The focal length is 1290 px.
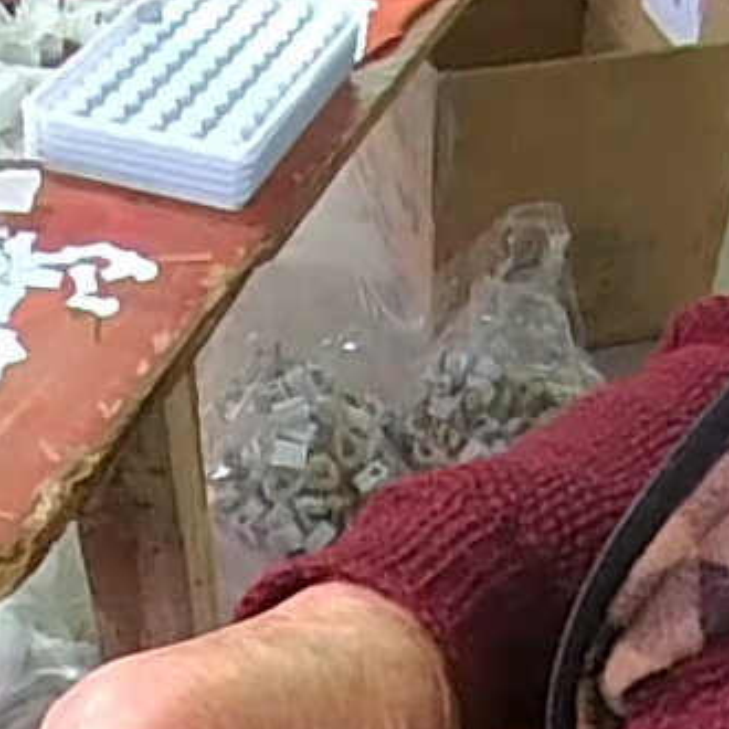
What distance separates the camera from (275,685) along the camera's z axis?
0.800ft

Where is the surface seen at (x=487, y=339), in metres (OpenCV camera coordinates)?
(0.099, -0.020, 1.043)

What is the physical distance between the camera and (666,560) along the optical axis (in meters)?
0.223

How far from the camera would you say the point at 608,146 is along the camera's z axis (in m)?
1.116

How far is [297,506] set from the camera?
38.89 inches

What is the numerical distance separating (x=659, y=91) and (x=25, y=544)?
0.862m

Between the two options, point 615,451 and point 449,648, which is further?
point 615,451

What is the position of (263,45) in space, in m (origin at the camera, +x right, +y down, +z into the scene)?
(-0.041, -0.131, 0.527)

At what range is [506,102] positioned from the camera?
41.08 inches

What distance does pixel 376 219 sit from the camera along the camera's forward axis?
1350 mm

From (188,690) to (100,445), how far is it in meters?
0.155

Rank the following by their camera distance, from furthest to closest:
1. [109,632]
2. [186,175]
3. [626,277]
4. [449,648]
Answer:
[626,277]
[109,632]
[186,175]
[449,648]

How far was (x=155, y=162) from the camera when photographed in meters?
0.483

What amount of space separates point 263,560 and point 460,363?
0.224 meters

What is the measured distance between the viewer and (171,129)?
0.477m

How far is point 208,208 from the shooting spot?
48.2cm

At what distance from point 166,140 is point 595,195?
72.6cm

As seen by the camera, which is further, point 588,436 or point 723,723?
point 588,436

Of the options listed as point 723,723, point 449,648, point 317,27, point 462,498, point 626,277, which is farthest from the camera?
point 626,277

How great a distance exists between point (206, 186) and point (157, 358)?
94mm

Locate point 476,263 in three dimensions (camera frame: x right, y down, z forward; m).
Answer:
(0.085, -0.077, 0.986)

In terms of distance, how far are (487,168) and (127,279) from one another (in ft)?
2.234

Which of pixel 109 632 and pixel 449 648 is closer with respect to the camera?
pixel 449 648
